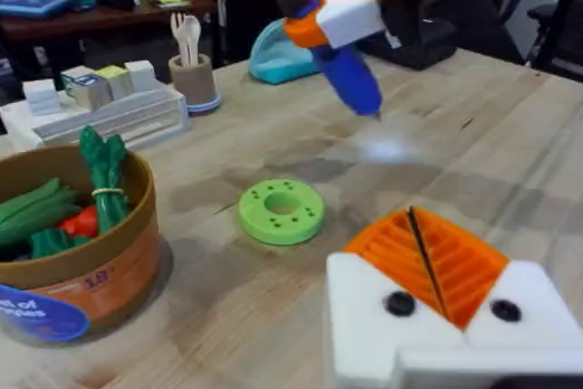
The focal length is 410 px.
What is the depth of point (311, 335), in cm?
32.4
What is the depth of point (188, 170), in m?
0.490
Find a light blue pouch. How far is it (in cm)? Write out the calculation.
Location: (282, 63)
Edge pixels: (258, 37), (294, 78)
Apparent size = √((294 − 258)² + (78 − 37)²) = 55 px
Real size ≈ 9.0 cm
Distance = focal length × real size ÷ apparent size = 410 × 9.0 ÷ 55 = 67.1 cm
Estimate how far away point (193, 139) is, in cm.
54.6
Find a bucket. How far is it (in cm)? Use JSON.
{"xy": [63, 296], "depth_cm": 26.6}
